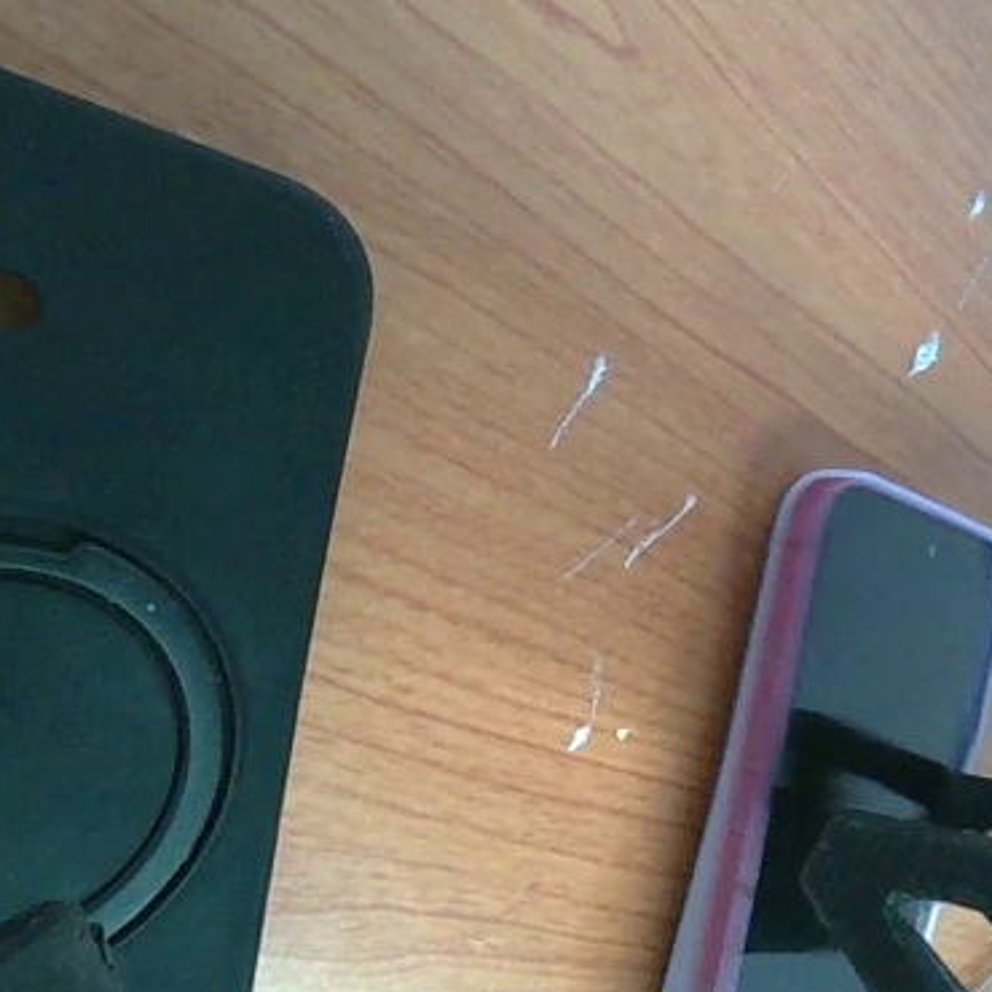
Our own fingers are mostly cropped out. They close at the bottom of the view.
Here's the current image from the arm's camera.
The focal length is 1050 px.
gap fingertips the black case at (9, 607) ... 0.078 m
